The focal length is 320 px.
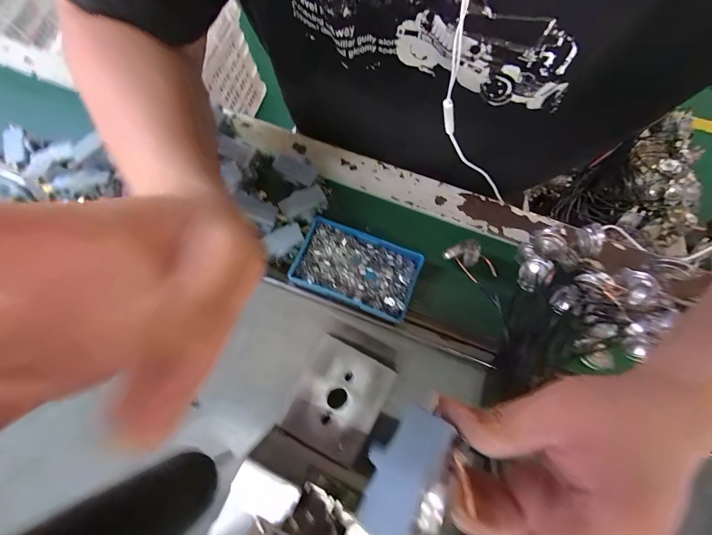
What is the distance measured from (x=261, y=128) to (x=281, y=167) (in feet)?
0.238

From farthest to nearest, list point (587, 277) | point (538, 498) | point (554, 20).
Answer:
point (587, 277) → point (554, 20) → point (538, 498)

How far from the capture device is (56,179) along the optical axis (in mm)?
301

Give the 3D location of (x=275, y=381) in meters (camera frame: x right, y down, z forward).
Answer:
(-0.072, 0.103, 0.289)

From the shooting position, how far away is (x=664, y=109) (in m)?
0.215

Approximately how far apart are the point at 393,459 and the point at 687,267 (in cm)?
27.8

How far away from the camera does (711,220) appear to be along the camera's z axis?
0.849 m

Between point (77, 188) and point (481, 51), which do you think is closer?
point (481, 51)

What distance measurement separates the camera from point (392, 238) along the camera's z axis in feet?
1.150

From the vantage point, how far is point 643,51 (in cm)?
21.0

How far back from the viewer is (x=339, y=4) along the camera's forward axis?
213 millimetres

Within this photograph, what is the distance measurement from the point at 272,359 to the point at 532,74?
29.9 cm

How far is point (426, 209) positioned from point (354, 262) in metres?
0.095

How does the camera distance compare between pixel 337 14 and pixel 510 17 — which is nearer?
pixel 510 17

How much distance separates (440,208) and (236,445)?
0.291 meters

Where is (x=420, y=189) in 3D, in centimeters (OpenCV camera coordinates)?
(6.8, -8.3, 34.2)

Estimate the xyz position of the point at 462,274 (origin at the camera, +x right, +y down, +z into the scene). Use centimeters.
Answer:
(10.8, 0.7, 32.4)

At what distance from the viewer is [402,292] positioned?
31.2 centimetres

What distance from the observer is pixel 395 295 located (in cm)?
31.2

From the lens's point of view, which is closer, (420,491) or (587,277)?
(420,491)

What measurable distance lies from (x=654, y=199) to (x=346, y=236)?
2.121 ft

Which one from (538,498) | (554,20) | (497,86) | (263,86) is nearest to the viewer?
(538,498)

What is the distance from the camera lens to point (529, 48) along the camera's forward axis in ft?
0.653
